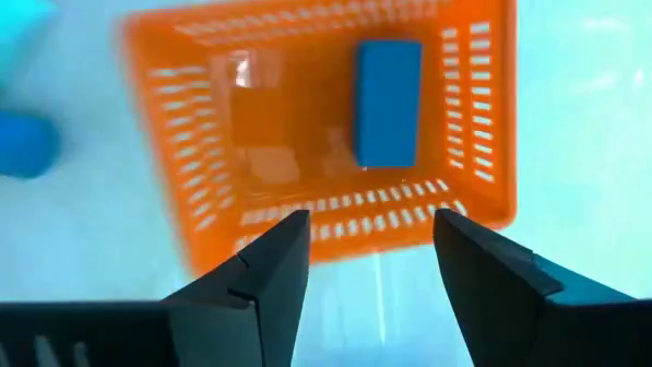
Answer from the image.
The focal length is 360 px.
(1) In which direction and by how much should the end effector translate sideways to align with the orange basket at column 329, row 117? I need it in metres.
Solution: left by 0.021 m
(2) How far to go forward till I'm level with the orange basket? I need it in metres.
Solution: 0.104 m
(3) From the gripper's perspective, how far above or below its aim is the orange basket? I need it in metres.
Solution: up by 0.011 m
